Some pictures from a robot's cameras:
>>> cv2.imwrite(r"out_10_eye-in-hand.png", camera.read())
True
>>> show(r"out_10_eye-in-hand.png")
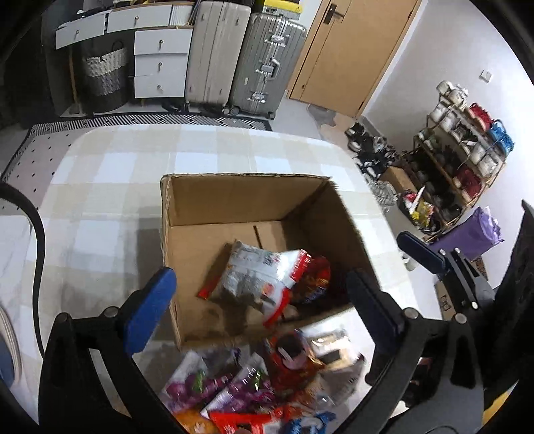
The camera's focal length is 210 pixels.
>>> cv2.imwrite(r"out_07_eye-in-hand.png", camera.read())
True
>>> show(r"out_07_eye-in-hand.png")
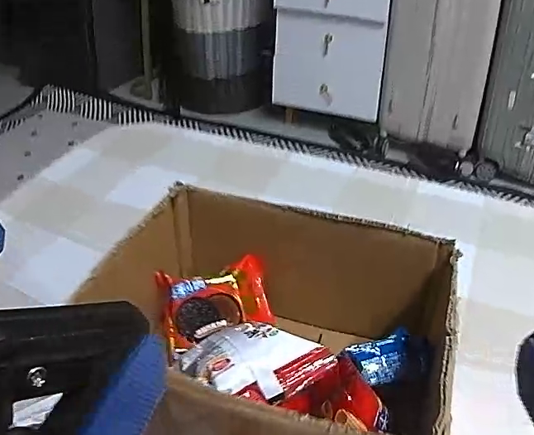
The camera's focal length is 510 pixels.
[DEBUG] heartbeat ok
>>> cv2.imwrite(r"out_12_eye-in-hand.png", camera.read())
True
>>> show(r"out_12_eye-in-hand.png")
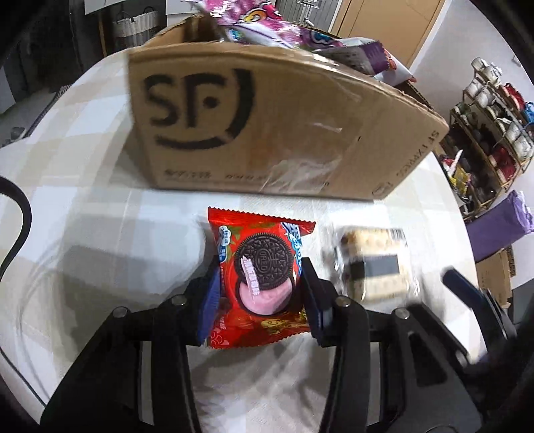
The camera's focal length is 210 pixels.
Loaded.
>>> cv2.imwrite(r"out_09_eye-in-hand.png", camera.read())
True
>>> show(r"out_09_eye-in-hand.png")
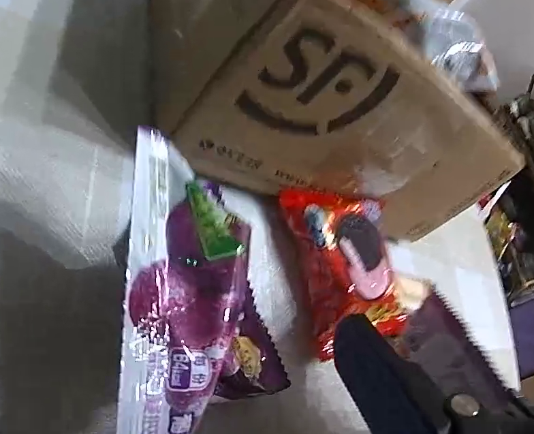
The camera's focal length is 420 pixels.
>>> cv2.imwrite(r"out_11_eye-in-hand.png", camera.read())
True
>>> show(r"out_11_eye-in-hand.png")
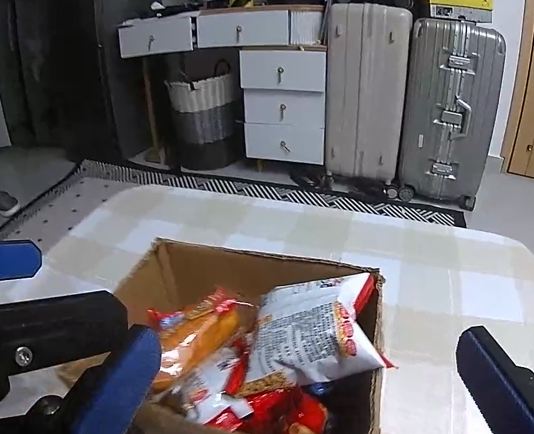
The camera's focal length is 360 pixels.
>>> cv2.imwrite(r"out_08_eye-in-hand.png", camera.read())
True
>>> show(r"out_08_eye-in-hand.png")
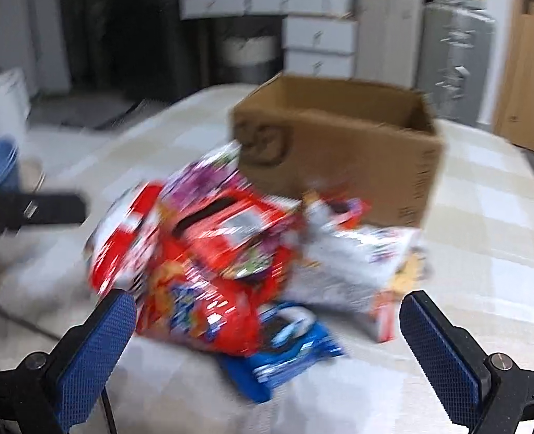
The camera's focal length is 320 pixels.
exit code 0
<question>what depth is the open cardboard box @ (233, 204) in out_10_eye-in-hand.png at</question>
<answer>About 0.26 m</answer>
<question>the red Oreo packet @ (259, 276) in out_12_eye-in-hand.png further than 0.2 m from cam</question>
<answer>No</answer>
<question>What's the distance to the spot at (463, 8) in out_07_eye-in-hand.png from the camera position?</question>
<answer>About 1.40 m</answer>
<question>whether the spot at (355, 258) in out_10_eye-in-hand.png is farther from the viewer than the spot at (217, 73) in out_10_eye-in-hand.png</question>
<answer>No</answer>
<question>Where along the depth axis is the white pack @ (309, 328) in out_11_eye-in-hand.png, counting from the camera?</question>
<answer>About 0.21 m</answer>
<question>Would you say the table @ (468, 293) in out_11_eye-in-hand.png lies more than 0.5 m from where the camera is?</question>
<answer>No</answer>
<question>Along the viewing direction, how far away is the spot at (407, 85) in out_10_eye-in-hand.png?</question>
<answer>About 1.44 m</answer>
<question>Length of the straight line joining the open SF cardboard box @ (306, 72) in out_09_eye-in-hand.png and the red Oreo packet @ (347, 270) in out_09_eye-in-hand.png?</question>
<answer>About 0.10 m</answer>
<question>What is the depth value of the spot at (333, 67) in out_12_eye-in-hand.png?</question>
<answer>About 0.07 m</answer>
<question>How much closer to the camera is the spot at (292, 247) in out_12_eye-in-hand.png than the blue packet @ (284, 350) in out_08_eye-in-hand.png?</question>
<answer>0.08 m</answer>
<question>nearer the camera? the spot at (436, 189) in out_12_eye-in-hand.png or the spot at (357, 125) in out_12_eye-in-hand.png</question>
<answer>The spot at (357, 125) in out_12_eye-in-hand.png</answer>
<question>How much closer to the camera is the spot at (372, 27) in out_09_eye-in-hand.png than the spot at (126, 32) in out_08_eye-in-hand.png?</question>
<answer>1.84 m</answer>
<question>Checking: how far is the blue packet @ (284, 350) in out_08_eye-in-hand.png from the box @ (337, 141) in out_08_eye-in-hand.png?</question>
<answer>About 0.19 m</answer>
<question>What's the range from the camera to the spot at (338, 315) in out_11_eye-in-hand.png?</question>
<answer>About 0.20 m</answer>
